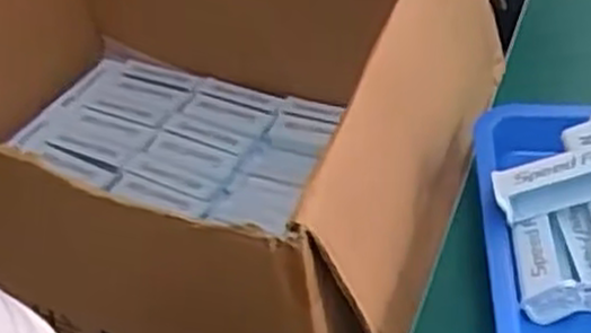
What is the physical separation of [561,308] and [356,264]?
5.38 inches

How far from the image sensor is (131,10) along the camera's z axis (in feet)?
3.264

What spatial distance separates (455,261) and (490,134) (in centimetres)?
9.7

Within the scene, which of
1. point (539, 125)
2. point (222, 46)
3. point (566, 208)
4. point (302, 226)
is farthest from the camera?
point (222, 46)

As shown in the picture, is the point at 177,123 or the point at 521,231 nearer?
the point at 521,231

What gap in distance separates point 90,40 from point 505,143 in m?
0.553

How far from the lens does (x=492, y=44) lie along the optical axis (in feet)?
2.403

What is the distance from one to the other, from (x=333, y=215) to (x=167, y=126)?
0.493 metres

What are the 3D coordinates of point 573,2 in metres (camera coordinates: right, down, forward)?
(0.296, -0.174, 0.904)

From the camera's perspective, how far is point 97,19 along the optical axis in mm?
1019

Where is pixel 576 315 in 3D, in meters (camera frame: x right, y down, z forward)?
(0.179, 0.095, 0.542)

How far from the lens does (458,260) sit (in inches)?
24.50

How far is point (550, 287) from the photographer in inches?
20.45

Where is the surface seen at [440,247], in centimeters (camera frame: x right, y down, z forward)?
(10.4, 5.8, 62.0)

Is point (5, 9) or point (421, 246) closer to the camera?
point (421, 246)

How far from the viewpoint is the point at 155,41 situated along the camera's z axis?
1.008m

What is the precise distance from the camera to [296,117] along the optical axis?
91.7cm

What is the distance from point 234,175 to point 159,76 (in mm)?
190

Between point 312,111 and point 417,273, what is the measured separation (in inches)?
14.74

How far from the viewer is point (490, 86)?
0.734m

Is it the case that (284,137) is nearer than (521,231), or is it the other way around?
(521,231)

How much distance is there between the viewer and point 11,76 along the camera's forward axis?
3.146ft

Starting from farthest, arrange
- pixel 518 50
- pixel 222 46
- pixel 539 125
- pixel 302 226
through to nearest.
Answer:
pixel 222 46 > pixel 518 50 > pixel 539 125 > pixel 302 226
